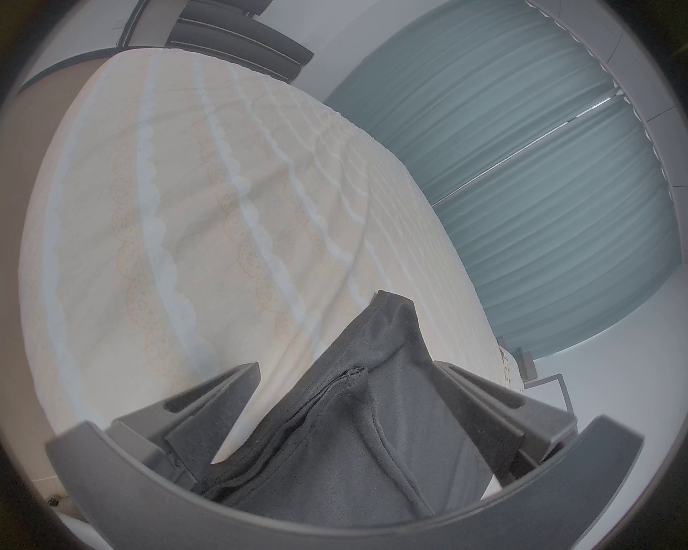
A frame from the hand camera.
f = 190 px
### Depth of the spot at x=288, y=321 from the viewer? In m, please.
0.131 m from the camera.

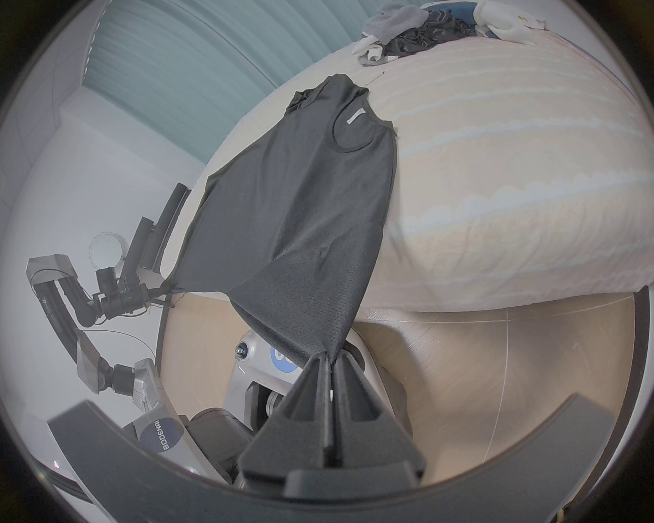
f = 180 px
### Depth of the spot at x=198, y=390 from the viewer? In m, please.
0.979 m from the camera.

